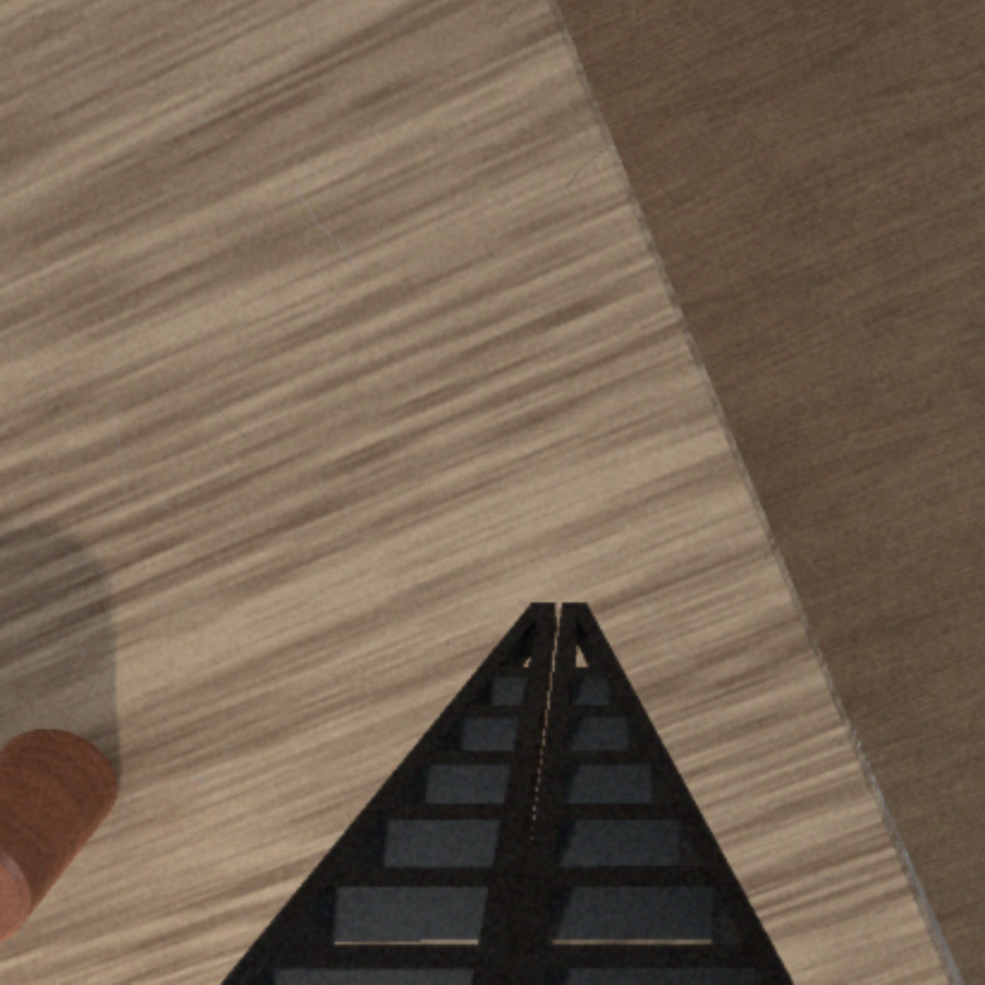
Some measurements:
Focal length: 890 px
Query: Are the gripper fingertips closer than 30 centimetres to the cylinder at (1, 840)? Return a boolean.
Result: True
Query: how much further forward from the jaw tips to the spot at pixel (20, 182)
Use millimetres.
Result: ~78 millimetres
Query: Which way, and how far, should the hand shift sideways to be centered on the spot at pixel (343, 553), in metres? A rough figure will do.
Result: Left by 0.06 metres
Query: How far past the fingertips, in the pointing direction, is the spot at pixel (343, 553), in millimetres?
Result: ~76 millimetres
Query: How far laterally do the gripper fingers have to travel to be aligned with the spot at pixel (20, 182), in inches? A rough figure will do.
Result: Left by 5 inches
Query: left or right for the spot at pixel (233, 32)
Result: Left
